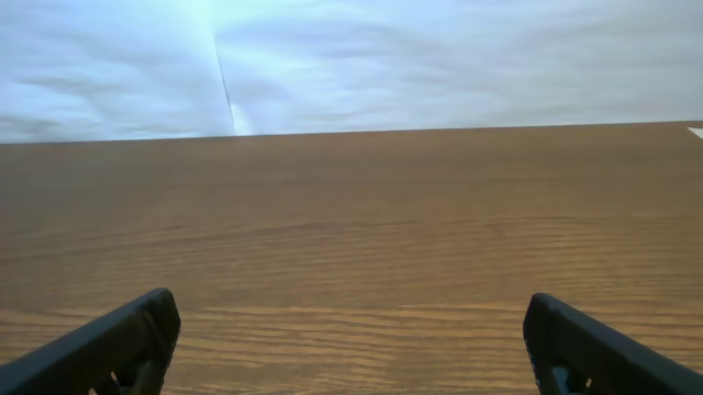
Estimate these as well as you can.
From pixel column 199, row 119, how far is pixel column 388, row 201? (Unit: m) It's about 0.390m.
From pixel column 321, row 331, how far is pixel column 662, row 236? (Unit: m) It's about 0.358m.
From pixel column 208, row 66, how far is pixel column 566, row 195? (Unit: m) It's about 0.554m.
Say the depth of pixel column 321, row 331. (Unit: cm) It's about 28.9cm away.
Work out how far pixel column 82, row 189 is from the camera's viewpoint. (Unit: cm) Its depth is about 50.9cm.
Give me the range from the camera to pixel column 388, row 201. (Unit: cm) It's roughly 44.3cm from the lens.
